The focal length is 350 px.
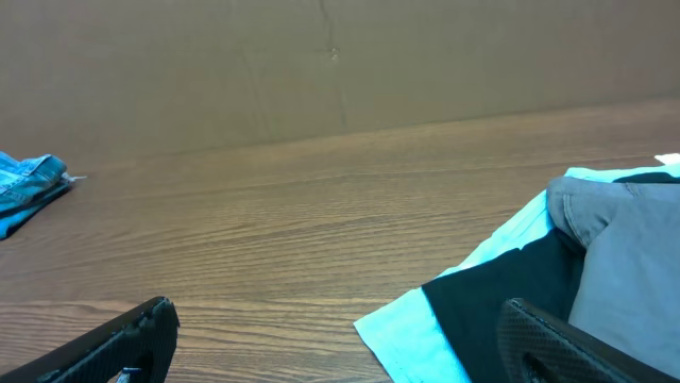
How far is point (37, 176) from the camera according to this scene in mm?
582

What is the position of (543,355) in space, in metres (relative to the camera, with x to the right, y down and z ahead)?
(0.045, 0.036, 0.075)

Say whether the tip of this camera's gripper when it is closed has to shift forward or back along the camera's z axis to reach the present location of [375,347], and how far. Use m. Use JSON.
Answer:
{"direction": "forward", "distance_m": 0.172}

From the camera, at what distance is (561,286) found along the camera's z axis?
10.58 inches

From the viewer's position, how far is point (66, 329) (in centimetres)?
34.3

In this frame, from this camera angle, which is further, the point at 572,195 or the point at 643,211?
the point at 572,195

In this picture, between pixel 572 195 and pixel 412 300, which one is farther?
pixel 572 195

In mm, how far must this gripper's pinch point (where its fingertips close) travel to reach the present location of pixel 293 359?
206

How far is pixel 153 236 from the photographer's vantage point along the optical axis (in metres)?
0.458

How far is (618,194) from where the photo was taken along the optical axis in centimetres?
31.9

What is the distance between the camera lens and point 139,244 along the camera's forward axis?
0.449 metres

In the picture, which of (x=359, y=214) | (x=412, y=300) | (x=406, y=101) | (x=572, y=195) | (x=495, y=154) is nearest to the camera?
(x=412, y=300)

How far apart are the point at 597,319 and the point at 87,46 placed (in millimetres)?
793

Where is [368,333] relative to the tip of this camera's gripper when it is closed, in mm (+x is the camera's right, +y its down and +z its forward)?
(25, 81, 183)

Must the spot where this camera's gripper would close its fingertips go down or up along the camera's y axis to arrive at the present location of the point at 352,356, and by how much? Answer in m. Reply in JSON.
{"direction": "down", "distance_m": 0.094}

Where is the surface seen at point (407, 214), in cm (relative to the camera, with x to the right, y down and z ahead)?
(8.2, 2.8, 40.0)

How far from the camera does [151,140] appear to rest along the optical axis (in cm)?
68.9

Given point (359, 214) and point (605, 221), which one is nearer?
point (605, 221)

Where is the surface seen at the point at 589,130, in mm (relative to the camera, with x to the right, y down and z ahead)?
(356, -85, 483)

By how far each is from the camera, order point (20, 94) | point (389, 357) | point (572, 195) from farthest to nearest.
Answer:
point (20, 94) → point (572, 195) → point (389, 357)

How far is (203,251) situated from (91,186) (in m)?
0.379

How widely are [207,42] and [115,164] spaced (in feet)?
1.136

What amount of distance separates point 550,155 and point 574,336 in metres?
0.452

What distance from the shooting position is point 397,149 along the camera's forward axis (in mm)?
539

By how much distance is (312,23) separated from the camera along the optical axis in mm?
535

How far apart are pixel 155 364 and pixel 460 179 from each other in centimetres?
41.3
